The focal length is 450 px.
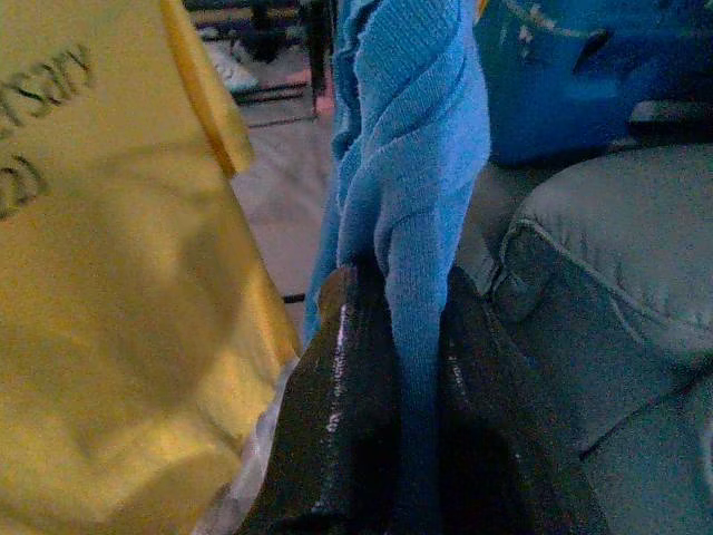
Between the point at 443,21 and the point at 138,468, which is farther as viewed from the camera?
the point at 138,468

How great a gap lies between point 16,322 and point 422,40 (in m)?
0.27

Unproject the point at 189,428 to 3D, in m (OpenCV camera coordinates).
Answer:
(-0.158, 0.159, 0.424)

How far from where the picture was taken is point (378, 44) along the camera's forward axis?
7.3 cm

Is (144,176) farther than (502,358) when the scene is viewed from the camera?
Yes

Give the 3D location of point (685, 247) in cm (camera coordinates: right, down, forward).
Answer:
(23.2, -0.8, 31.6)

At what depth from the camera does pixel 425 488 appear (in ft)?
0.21

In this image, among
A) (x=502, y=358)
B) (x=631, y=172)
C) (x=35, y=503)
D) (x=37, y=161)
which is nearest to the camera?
(x=502, y=358)

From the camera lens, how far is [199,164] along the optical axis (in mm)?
315

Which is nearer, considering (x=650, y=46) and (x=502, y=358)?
(x=502, y=358)

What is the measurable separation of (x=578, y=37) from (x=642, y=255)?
0.19m

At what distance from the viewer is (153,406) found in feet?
1.20

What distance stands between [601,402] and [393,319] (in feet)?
1.42

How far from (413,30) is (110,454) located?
38.0cm

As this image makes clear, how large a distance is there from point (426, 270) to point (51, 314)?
265 mm

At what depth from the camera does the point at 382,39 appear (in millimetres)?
73

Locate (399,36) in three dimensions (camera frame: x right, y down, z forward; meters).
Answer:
(0.007, -0.036, 0.072)

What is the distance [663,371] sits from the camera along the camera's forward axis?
0.34 metres

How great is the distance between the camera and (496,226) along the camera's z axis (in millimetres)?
489

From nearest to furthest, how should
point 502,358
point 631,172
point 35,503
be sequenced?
point 502,358 < point 35,503 < point 631,172

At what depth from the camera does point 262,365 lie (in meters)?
0.51

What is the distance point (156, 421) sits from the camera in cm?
37.5

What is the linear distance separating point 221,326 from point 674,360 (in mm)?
365
